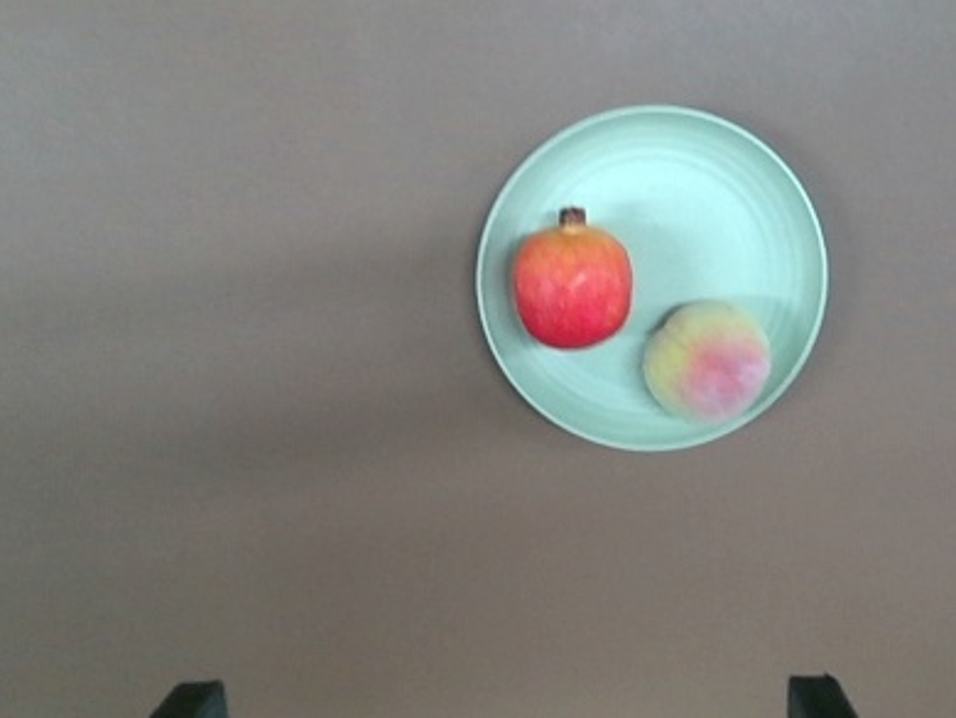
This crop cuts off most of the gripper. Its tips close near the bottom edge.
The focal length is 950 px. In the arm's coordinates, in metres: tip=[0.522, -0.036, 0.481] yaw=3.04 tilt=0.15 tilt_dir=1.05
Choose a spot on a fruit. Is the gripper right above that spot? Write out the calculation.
Fruit: at (574, 265)
Going straight down, the gripper lands at: (588, 278)
Offset right in the image ≈ -0.008 m
Offset up in the image ≈ 0.007 m
Image right, in the arm's axes = (cos(yaw), sin(yaw)) = (cos(3.04), sin(3.04)) = (-0.995, 0.101)
Image up, in the arm's axes = (-sin(yaw), cos(yaw)) = (-0.101, -0.995)
Move = offset right × image right + offset up × image up = -0.008 × (-0.995, 0.101) + 0.007 × (-0.101, -0.995) = (0.007, -0.008) m
Goal = tip + move = (0.522, -0.036) + (0.007, -0.008) = (0.529, -0.044) m
Distance to move = √(0.007² + (-0.008)²) = 0.011 m
Lined up (within 0.02 m)? 0.011 < 0.02, so yes
